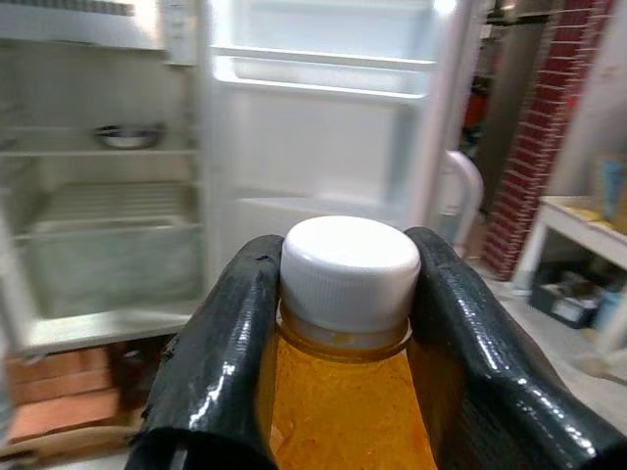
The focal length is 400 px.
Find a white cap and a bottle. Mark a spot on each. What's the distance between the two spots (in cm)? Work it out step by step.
White cap: pixel (349, 268), depth ≈ 7.3 cm
Bottle: pixel (347, 413), depth ≈ 8.7 cm
Difference in the image plane ≈ 3.3 cm
Depth difference = 8.7 − 7.3 = 1.4 cm
Distance = √(difference in the image plane² + depth difference²) = √(3.3² + 1.4²) = 3.6 cm
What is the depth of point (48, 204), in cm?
93.5
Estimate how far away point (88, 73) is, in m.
0.959
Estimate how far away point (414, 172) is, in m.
0.675
